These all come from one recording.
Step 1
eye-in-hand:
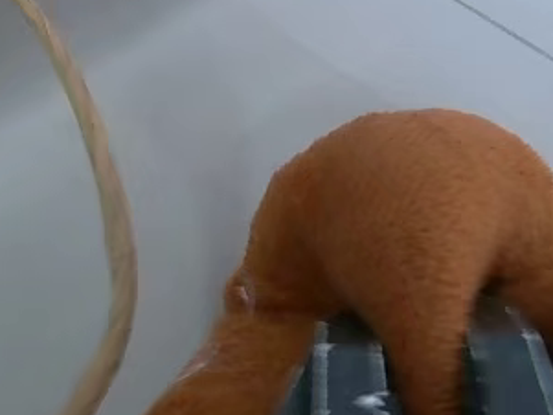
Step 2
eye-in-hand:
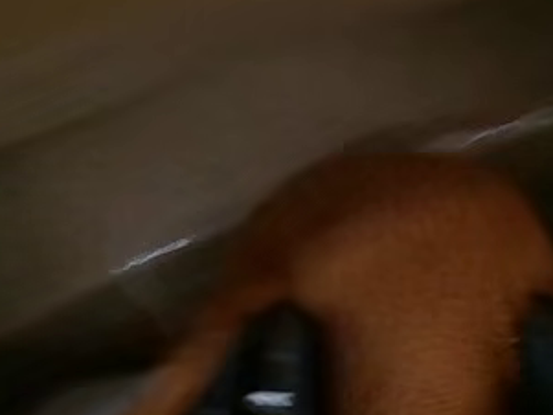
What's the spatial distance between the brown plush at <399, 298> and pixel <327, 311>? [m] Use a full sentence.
Measured in 3D, the distance from the brown plush at <399, 298> to pixel <327, 311> is 0.010 m.
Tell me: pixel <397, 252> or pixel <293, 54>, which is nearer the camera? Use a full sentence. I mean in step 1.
Of pixel <397, 252> and pixel <293, 54>, the one in front from the camera's view is pixel <397, 252>.
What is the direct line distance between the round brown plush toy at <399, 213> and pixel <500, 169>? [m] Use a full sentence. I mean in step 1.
A string stretched from the round brown plush toy at <399, 213> to pixel <500, 169> would measure 0.019 m.
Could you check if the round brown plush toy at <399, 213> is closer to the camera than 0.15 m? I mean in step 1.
Yes
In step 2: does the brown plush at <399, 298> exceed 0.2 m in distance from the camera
No
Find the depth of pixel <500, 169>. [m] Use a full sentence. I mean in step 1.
Pixel <500, 169> is at a depth of 0.093 m.
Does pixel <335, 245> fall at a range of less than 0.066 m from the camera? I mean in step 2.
No
